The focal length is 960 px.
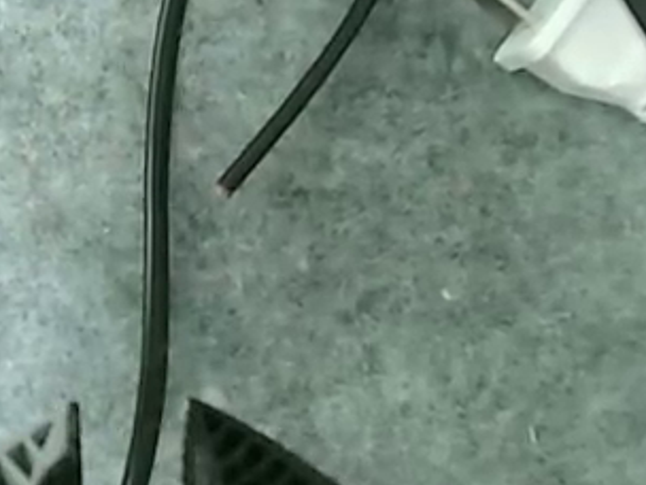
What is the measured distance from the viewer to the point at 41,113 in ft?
0.483

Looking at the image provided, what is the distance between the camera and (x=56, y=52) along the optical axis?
5.83 inches

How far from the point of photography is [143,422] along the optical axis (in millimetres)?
144

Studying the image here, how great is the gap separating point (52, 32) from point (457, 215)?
7.0cm

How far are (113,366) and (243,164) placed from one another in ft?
0.123

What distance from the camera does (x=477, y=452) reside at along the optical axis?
15.7cm

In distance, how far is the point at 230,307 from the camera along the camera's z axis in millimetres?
151

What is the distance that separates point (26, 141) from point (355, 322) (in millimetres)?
59

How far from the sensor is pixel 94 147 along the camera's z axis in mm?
148

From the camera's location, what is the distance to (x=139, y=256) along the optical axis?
14.9 centimetres

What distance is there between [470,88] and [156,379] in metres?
0.067

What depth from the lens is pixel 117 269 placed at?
0.148 m

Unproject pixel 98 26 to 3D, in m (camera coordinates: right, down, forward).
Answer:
(-0.035, -0.034, 0.149)

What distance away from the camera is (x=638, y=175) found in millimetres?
162

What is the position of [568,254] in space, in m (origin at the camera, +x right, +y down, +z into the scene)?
(0.038, 0.002, 0.160)

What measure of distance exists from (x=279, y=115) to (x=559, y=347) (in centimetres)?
5.7

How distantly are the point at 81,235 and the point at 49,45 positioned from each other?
1.19 inches

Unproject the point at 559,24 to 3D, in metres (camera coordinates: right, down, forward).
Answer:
(0.034, -0.032, 0.150)
